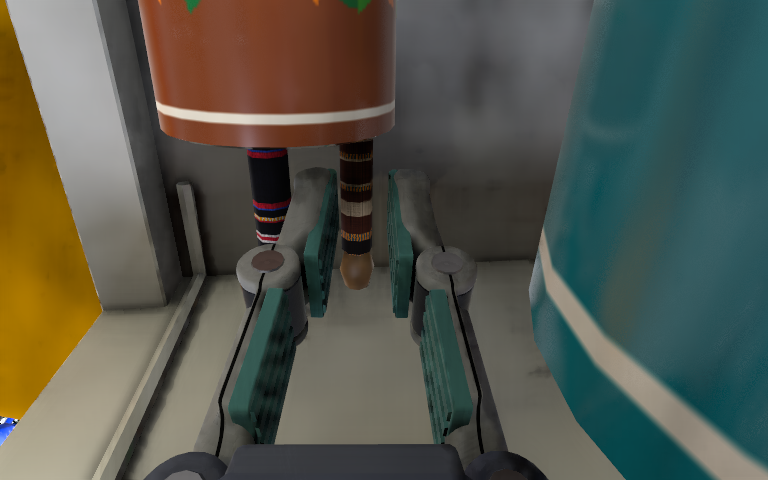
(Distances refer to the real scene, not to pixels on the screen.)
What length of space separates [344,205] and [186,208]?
0.171m

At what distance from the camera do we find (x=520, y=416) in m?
0.206

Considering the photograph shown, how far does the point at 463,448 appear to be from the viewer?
0.252 feet

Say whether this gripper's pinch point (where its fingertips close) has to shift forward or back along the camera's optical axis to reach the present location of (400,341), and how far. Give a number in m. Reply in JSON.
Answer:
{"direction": "forward", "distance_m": 0.118}

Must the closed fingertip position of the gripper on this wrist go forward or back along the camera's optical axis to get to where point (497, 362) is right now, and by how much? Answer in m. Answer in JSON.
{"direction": "forward", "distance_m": 0.104}

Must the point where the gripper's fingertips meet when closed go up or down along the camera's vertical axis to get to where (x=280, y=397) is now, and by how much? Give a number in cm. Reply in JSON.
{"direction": "down", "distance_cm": 4.0}

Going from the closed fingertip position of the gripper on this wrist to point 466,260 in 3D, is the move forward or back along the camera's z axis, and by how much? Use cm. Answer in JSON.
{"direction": "back", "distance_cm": 3.2}

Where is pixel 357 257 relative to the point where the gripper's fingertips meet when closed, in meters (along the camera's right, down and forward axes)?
(-0.003, 0.012, 0.028)

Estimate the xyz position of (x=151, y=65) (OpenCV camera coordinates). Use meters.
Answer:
(-0.065, -0.049, 0.119)

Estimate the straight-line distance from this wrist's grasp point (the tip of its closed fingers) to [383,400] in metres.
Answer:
0.115

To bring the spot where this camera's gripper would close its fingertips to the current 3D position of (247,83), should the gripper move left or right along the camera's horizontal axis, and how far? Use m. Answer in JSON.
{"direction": "left", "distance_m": 0.027}

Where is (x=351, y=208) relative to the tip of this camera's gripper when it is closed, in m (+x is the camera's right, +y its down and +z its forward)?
(-0.005, -0.007, 0.019)

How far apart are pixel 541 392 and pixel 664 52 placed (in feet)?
0.737

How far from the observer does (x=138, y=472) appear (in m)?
0.175

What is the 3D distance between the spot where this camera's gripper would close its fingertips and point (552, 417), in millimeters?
145

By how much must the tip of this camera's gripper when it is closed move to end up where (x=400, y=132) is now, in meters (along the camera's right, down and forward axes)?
(0.018, -0.069, 0.157)

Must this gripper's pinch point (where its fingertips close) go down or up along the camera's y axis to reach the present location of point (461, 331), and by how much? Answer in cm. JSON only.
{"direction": "down", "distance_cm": 2.4}

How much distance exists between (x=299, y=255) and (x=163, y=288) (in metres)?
0.205

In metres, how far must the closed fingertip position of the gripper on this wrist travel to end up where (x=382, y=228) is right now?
0.187

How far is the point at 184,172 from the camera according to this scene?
28.4 centimetres
